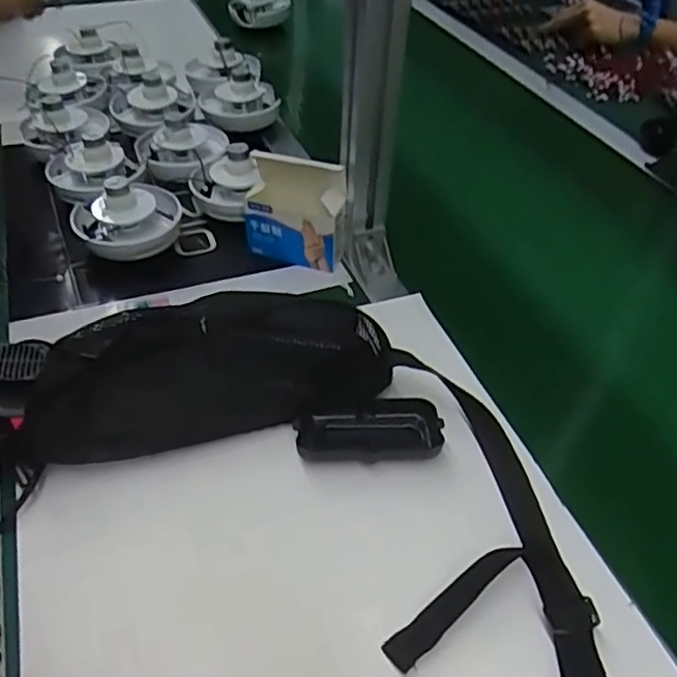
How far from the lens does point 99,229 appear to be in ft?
2.26

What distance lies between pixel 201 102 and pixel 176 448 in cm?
61.8

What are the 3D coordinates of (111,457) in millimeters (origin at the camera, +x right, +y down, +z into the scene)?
(-170, 89, 475)

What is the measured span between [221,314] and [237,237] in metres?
0.21

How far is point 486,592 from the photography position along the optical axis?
0.40 m

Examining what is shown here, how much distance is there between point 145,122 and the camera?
2.989ft

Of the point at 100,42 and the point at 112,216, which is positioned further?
the point at 100,42

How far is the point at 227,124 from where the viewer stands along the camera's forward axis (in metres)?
0.90

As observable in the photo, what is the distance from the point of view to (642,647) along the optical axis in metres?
0.39

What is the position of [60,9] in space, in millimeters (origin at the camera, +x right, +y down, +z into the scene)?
(-582, -685, 1391)

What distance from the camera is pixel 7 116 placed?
0.96 meters

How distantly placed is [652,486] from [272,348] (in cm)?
84.7

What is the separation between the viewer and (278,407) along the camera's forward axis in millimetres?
517

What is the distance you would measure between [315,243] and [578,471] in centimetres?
75.3

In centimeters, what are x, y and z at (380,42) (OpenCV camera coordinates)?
(3.4, -24.4, 55.3)

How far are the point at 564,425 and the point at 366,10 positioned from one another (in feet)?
2.61

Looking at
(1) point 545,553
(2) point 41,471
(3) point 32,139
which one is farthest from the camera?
(3) point 32,139

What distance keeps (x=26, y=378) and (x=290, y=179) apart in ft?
1.01

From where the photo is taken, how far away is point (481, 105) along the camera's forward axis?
1038mm

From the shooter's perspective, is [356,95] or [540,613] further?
[356,95]

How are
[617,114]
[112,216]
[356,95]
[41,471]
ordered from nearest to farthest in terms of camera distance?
1. [41,471]
2. [356,95]
3. [112,216]
4. [617,114]

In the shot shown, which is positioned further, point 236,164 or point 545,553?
point 236,164

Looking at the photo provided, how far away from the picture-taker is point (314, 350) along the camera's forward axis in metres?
0.53
